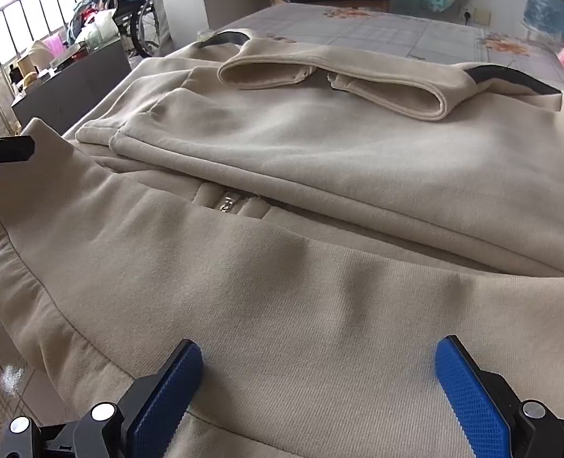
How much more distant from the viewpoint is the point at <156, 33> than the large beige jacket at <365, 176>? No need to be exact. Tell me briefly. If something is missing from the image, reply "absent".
153 centimeters more distance.
